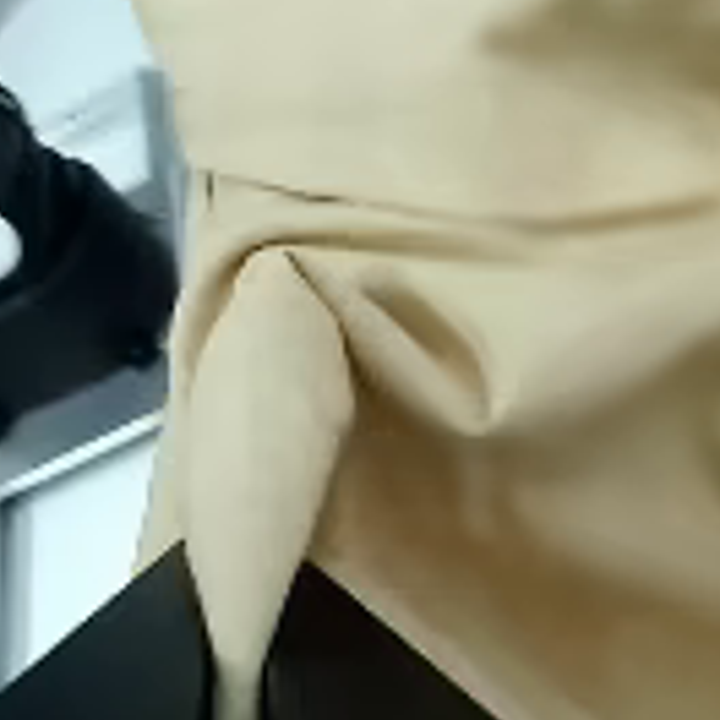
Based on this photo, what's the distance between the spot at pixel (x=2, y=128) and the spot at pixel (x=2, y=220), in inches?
2.1 in

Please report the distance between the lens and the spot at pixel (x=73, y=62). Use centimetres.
93.6 cm

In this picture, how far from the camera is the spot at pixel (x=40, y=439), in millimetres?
695 mm

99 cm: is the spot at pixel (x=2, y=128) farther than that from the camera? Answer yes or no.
No

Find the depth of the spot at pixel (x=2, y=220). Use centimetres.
61.2 cm

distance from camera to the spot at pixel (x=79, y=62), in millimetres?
932 mm

